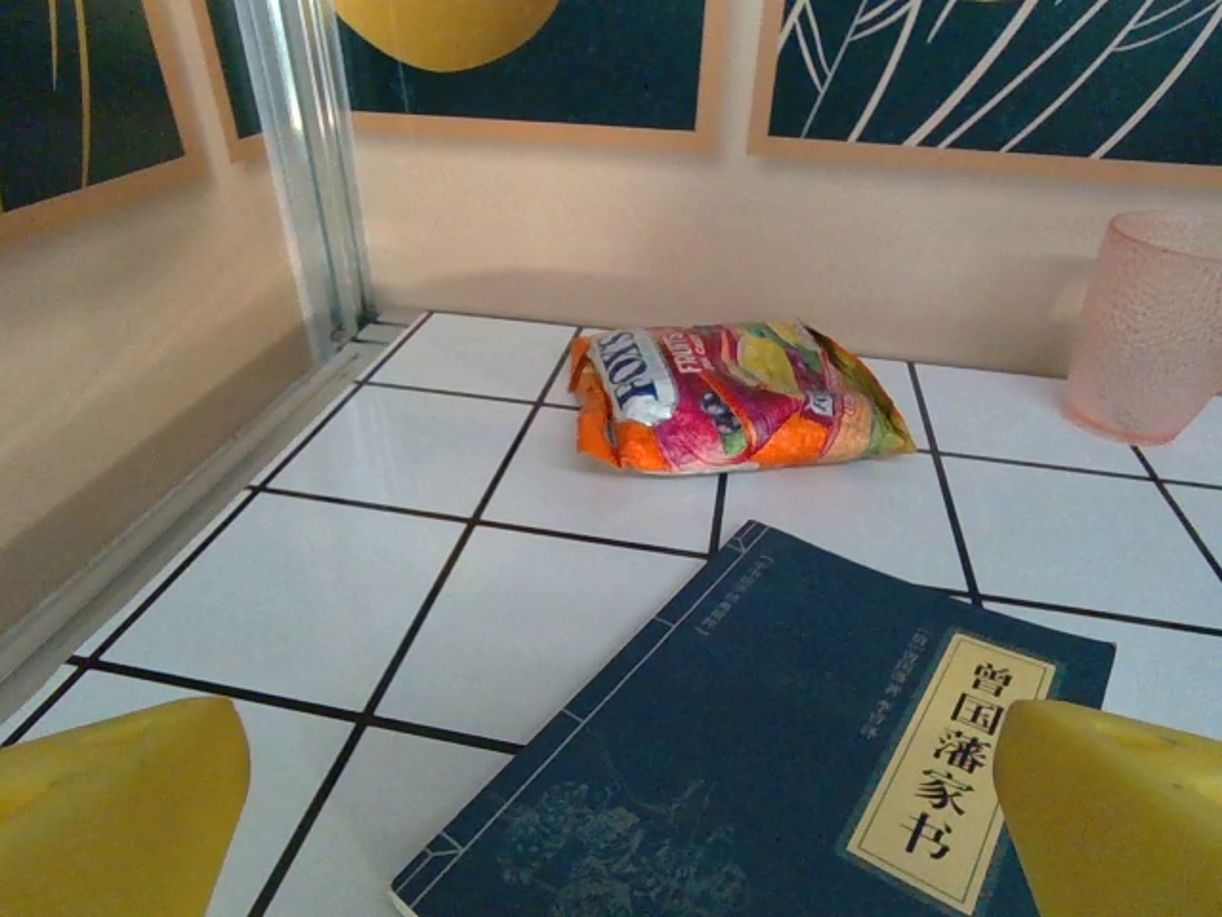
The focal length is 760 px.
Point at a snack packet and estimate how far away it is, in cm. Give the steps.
Pixel: (736, 400)
Endpoints: (582, 406), (885, 390)
Apparent size = sqrt((885 - 582)^2 + (406 - 390)^2) = 303 px
Real size ≈ 14.7 cm
Distance from the camera = focal length * real size / apparent size = 760 * 14.7 / 303 = 36.9 cm
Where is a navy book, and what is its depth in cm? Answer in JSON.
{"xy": [726, 767], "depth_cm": 21.3}
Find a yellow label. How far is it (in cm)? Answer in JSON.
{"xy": [953, 755], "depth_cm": 21.5}
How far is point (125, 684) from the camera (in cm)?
24.2
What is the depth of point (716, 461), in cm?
33.1
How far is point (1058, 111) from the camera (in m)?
0.397
